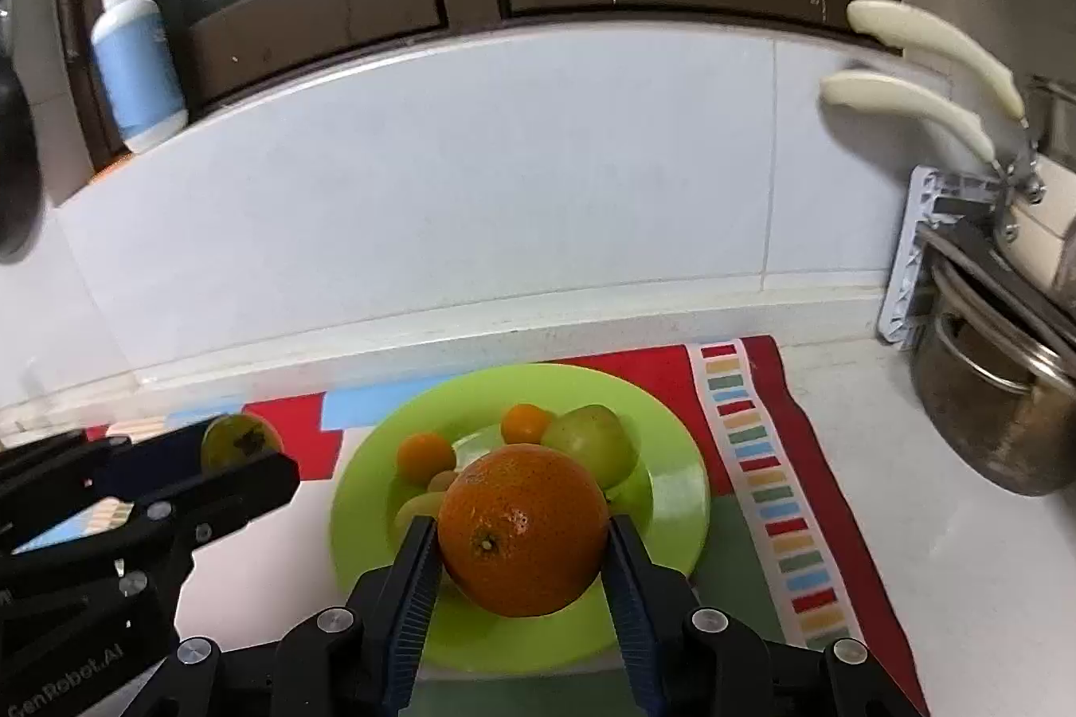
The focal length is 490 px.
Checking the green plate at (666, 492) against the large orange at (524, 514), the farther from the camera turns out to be the green plate.
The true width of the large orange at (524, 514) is 3.8 cm.
